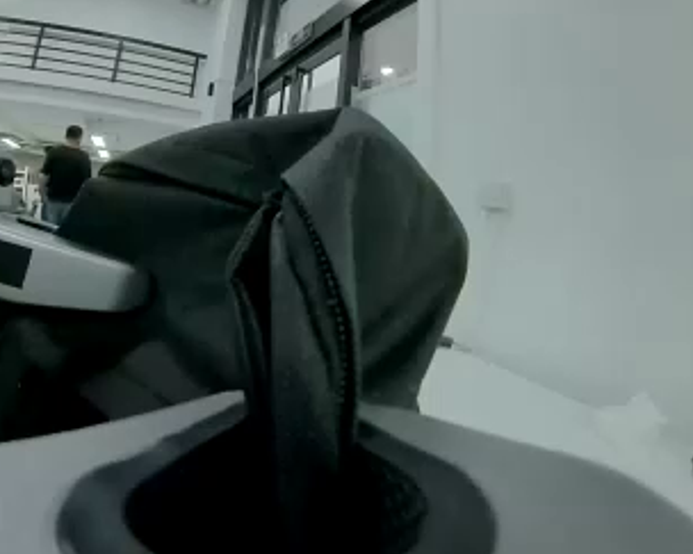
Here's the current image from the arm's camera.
Measured from the camera, the surface at x=530, y=379 is 1.0 m away.
A straight line from the surface at x=103, y=49 to the surface at x=190, y=19 would be 1.5 m long.
Judging by eye, the surface at x=190, y=19 is 4.2 m from the camera.
For the surface at x=35, y=108 versus the surface at x=397, y=106, the deeper object is the surface at x=35, y=108.
The distance from the camera to the surface at x=247, y=62 is 4.0 m.
The depth of the surface at x=217, y=23 is 4.0 m.
